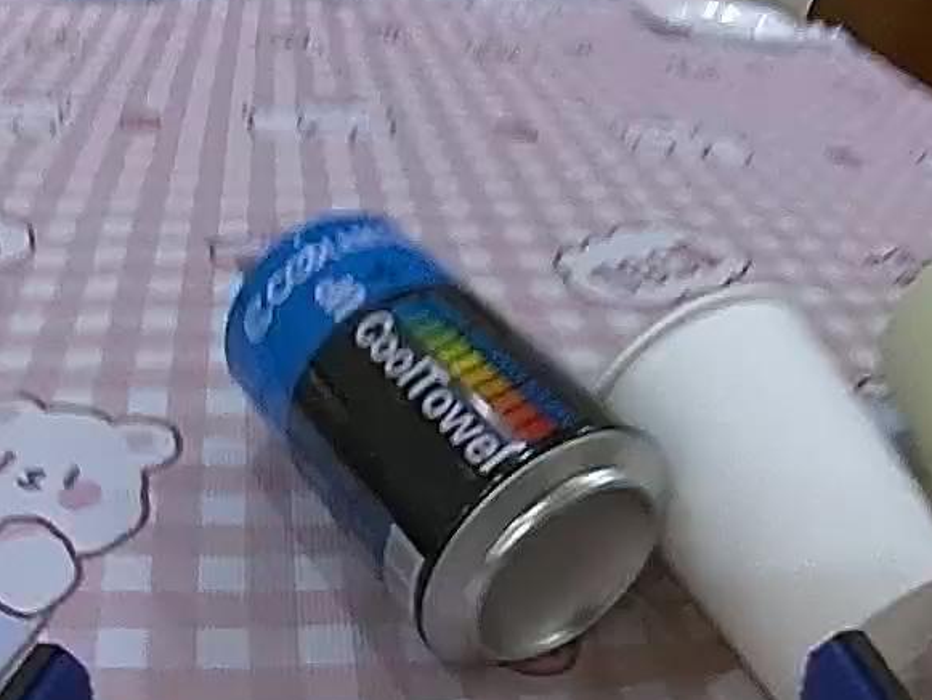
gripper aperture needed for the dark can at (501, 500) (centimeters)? Roughly 5.7 centimeters.
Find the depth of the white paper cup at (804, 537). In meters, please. The camera is 0.199 meters from the white paper cup at (804, 537).
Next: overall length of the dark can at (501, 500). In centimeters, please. Best guess, 12.2 centimeters.
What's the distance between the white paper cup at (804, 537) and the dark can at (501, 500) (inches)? approx 2.7 inches
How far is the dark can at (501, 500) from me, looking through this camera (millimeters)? I'd estimate 187 millimeters.
